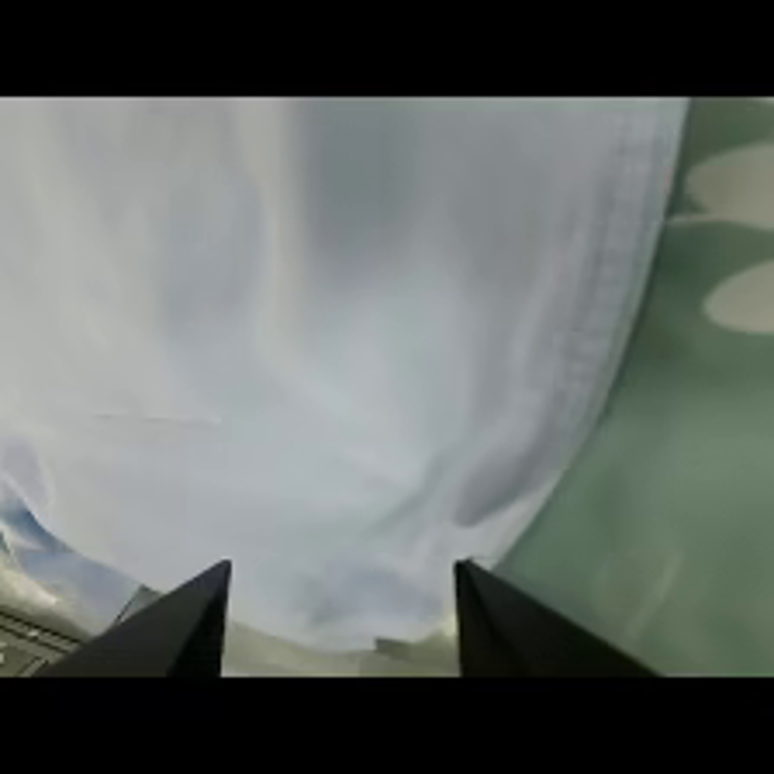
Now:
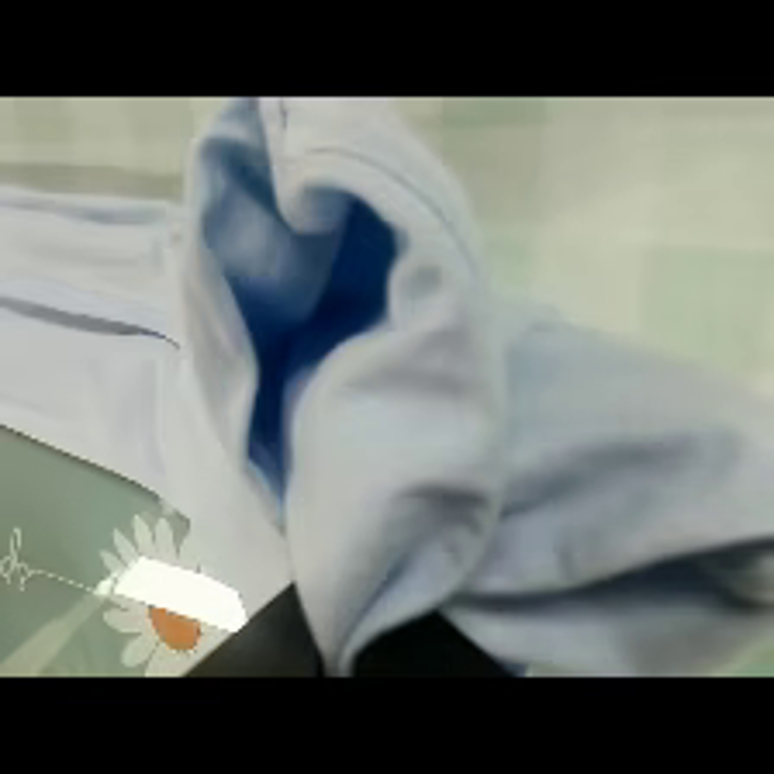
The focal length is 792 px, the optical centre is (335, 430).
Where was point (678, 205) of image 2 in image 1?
out of view
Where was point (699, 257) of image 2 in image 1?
out of view
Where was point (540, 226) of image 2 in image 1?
out of view
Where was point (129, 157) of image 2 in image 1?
out of view
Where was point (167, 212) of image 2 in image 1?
out of view
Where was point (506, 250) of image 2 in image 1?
out of view
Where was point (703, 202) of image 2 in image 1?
out of view
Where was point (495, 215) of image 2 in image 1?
out of view
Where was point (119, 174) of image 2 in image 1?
out of view
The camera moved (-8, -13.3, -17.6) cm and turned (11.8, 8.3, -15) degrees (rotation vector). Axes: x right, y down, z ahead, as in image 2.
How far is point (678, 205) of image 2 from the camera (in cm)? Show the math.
Same point in image 1: out of view, so can't triangulate
Depth by eye ≈ 25.3 cm
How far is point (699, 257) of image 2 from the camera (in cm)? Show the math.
Same point in image 1: out of view, so can't triangulate
Depth by eye ≈ 25.4 cm
